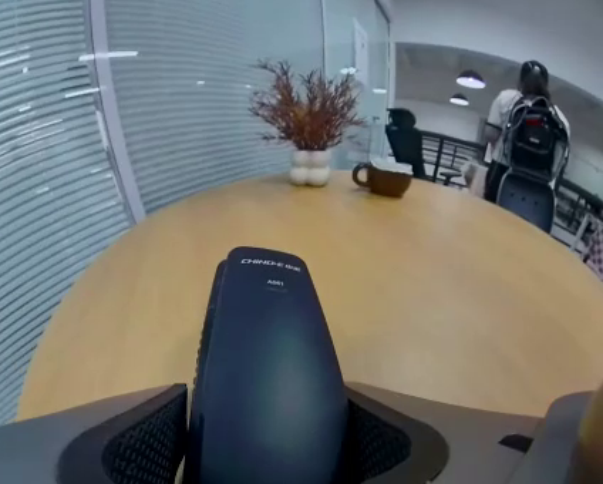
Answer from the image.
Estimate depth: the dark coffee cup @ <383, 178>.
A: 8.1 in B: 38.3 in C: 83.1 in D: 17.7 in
D
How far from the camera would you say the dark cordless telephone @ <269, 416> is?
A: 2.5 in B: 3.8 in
A
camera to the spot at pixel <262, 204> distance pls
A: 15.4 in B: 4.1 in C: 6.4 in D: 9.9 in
A
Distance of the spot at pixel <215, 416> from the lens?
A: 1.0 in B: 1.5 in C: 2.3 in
C
